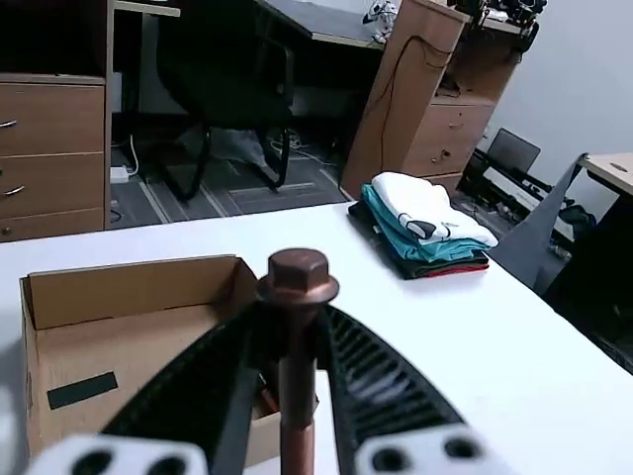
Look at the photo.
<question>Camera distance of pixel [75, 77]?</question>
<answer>129.5 centimeters or so.</answer>
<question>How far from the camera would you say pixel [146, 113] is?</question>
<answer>Approximately 233.1 centimeters.</answer>
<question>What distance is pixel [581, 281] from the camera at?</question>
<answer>175.3 centimeters, roughly.</answer>
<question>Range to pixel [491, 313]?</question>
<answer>About 61.2 centimeters from the camera.</answer>
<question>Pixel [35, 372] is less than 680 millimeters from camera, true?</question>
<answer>Yep.</answer>
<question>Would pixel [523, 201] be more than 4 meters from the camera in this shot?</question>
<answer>Nope.</answer>
